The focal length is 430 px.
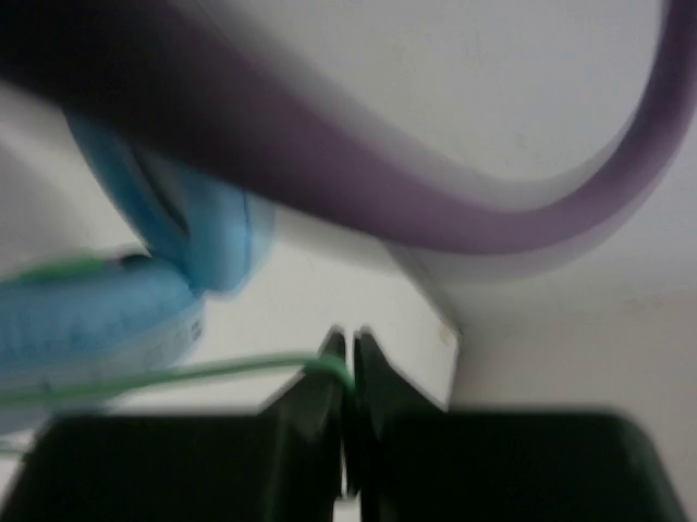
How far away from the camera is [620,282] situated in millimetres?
636

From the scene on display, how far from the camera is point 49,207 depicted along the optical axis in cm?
30.4

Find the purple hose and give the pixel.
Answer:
(436, 208)

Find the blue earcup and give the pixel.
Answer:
[99, 315]

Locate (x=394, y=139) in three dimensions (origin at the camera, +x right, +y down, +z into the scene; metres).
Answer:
(0.055, -0.166, 0.570)

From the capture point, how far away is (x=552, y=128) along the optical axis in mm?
502

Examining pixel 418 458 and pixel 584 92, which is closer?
pixel 418 458

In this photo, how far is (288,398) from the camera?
0.269ft

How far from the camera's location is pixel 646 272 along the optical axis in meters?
0.610

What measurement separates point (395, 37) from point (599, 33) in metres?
0.206

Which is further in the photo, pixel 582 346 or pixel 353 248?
pixel 582 346

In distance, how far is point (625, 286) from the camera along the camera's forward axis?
63.7 cm

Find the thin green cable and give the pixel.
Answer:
[219, 373]

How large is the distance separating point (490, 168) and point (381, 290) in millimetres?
218

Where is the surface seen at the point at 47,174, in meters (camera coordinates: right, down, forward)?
(-0.222, -0.065, 0.307)

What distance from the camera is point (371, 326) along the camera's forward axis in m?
0.558

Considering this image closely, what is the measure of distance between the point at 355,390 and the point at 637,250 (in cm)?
64.0

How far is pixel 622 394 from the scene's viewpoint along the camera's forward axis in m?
0.572

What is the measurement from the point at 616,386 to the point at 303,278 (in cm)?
45.6

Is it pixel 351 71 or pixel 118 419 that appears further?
pixel 351 71
